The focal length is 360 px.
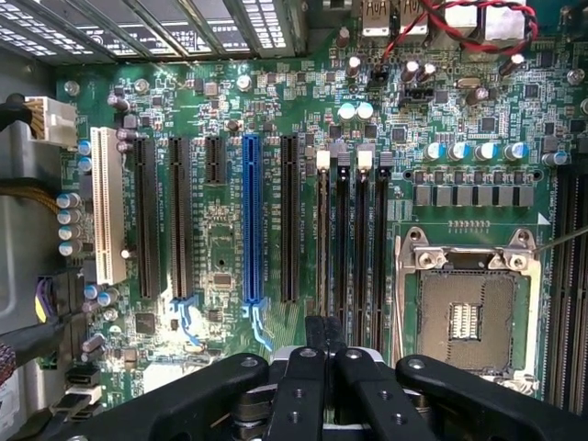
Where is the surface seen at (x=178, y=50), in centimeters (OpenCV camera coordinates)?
(-5.9, -9.1, 18.6)

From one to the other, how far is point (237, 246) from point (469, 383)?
137 mm

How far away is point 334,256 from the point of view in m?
0.196

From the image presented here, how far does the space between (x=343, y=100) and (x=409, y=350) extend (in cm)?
14.0

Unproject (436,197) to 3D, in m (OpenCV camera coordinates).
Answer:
(0.075, -0.014, 0.187)

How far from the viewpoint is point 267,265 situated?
20.1 cm

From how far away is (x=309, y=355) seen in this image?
0.112m

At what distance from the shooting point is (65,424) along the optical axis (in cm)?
20.0

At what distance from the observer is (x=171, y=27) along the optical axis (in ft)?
0.633

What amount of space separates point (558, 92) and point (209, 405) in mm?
212

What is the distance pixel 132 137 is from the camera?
19.7cm

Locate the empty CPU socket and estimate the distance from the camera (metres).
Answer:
[469, 313], 0.193 metres

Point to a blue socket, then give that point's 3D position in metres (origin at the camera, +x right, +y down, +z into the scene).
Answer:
[253, 225], at (-0.021, 0.000, 0.194)

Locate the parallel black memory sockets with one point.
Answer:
[342, 241]

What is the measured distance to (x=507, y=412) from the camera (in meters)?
0.080

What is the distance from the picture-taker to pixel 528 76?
0.596 ft

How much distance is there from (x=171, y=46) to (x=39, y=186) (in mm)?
105

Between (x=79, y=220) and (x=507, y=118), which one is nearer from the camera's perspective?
(x=507, y=118)
